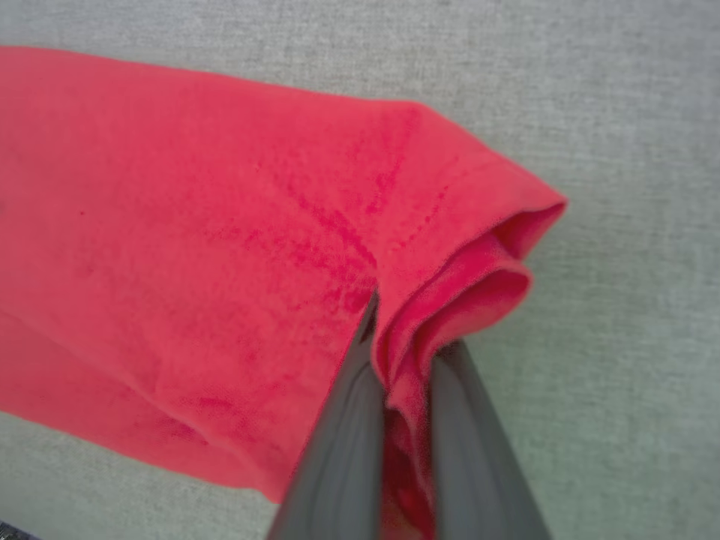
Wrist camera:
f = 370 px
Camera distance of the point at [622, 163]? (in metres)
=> 0.093 metres
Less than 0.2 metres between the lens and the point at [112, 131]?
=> yes
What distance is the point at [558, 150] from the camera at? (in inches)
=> 3.9 inches
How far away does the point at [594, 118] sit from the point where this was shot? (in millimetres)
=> 96 millimetres
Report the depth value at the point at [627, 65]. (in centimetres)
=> 9.4 centimetres
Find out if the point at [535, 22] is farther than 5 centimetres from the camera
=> yes
